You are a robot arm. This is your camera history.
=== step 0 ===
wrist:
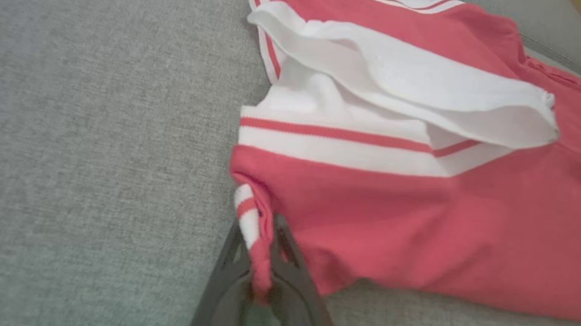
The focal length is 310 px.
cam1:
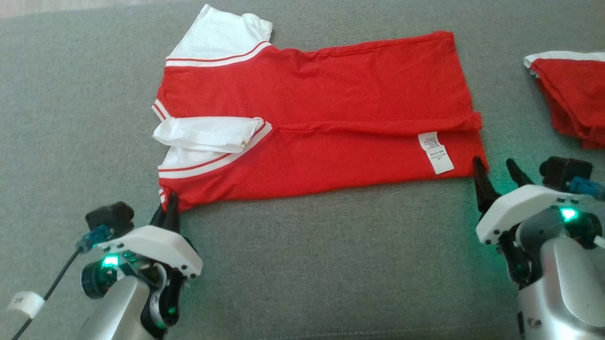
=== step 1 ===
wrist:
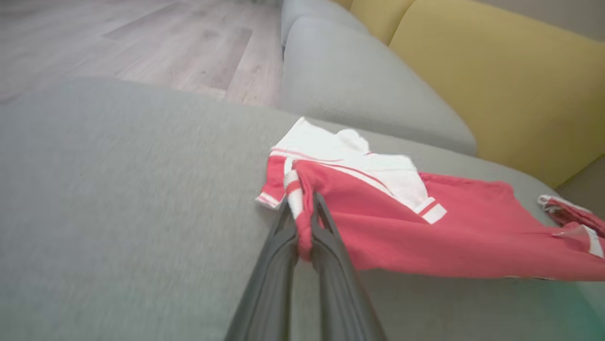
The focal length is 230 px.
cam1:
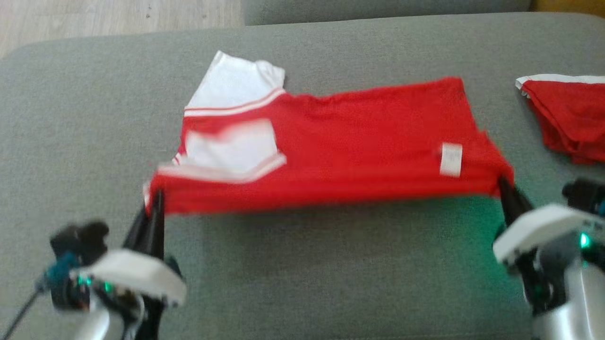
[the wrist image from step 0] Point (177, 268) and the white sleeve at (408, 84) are 4.5 in apart.
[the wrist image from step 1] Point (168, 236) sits 7.4 in from the camera.
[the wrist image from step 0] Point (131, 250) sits 3.5 in from the camera.
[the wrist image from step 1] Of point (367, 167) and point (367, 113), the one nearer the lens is point (367, 167).
